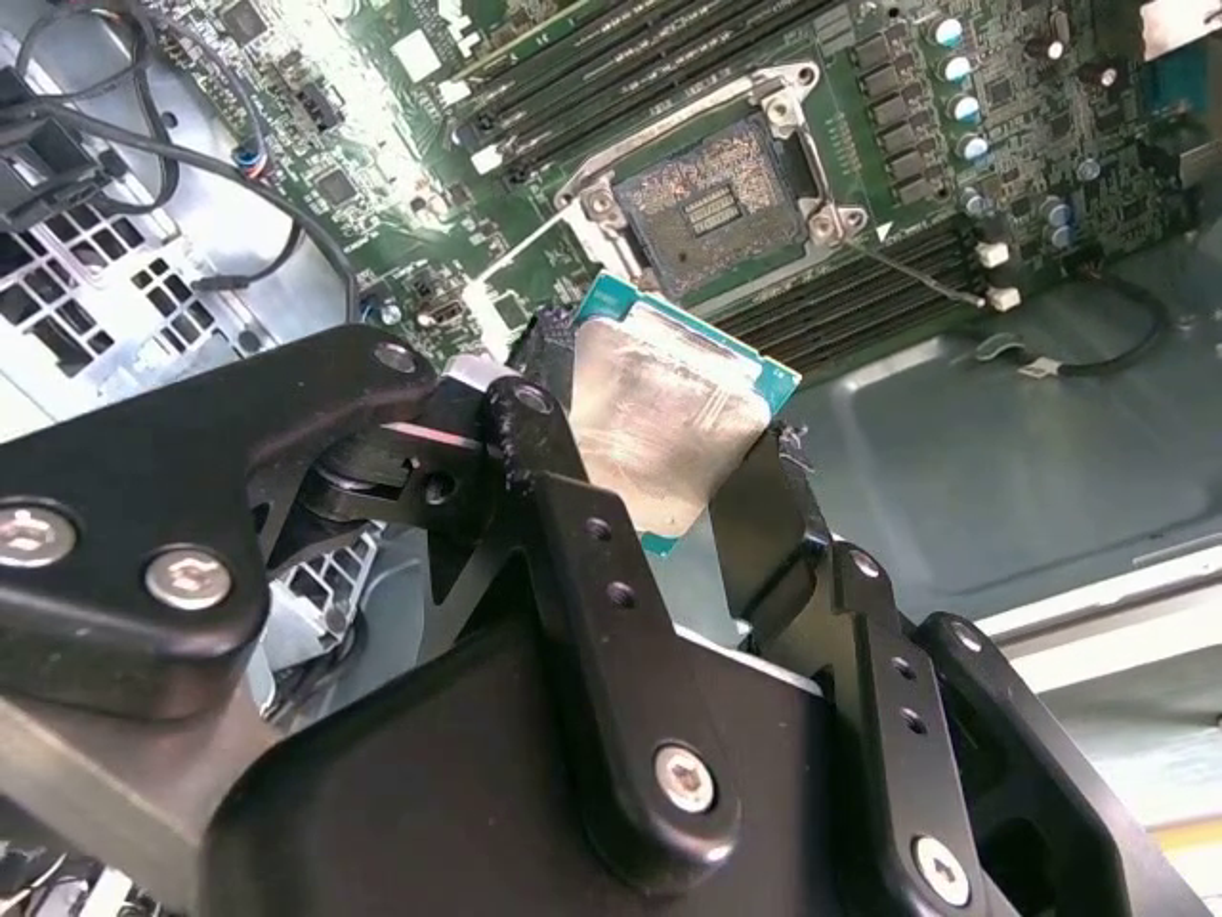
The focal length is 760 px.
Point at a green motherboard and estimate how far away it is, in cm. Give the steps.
Position in the image: (722, 153)
Opposite edges: (277, 189), (1177, 189)
Span in the image = 1177 − 277 = 900 px
Actual span ≈ 33.5 cm
Depth = focal length × actual span ÷ span in the image = 760 × 33.5 ÷ 900 = 28.3 cm
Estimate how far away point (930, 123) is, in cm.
26.6
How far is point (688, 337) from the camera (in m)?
0.141
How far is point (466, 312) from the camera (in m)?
0.310
